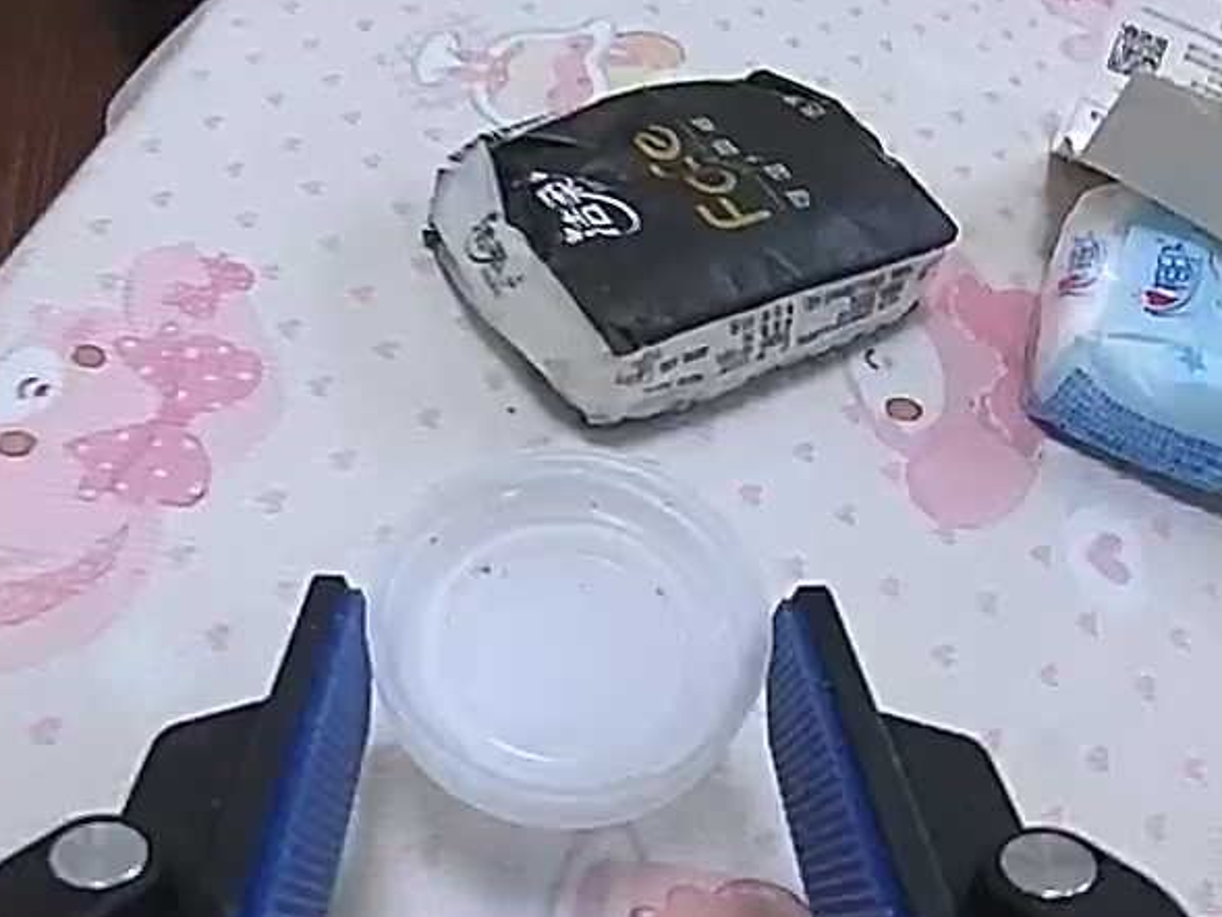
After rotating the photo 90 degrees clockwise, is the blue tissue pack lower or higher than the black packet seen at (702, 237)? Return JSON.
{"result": "lower"}
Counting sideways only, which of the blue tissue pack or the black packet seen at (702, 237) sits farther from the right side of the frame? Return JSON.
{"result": "the black packet"}
